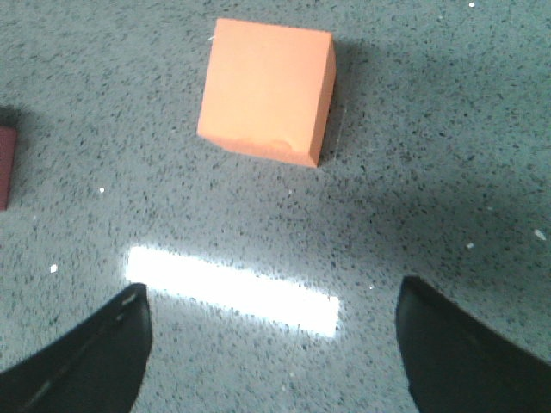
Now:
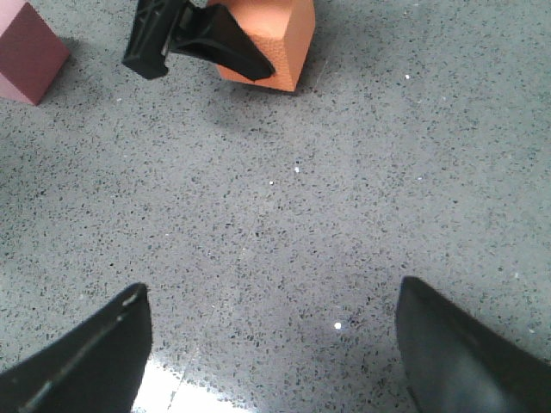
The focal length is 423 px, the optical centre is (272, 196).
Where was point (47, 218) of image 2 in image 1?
hidden
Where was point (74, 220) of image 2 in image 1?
hidden
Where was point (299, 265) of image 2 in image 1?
[357, 381]
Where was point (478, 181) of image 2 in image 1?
[548, 263]
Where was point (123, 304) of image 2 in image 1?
on the gripper
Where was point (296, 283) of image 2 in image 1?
[358, 401]
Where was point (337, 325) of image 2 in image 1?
out of view
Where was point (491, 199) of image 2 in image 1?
out of view
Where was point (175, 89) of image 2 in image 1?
[164, 171]
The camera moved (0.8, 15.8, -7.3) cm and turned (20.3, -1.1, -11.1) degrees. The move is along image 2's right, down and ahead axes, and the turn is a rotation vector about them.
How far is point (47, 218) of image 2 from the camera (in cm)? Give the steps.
Match in image 1: hidden, so can't triangulate
Estimated depth ≈ 31.8 cm
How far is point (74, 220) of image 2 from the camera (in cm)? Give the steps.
Match in image 1: hidden, so can't triangulate
Estimated depth ≈ 31.3 cm
